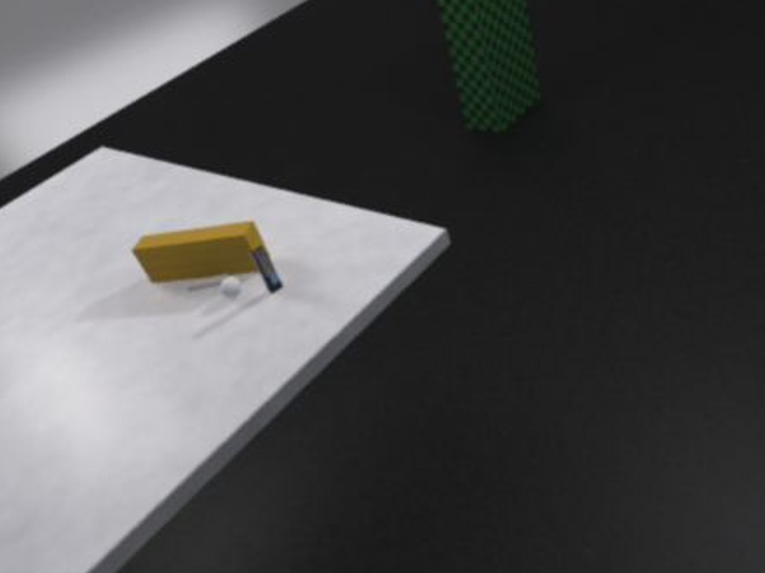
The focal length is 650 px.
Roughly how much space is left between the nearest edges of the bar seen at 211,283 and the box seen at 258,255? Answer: 3.4 inches
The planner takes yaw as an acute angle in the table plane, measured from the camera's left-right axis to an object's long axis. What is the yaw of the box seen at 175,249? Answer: 12°
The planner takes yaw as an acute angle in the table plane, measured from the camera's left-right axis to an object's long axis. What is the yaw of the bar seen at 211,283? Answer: 4°
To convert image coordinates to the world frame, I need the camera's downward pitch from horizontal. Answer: 37°
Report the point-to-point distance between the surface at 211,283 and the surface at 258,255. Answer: 5.4 inches
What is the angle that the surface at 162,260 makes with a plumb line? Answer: 0°
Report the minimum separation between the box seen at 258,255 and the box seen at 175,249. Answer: 2.1 inches
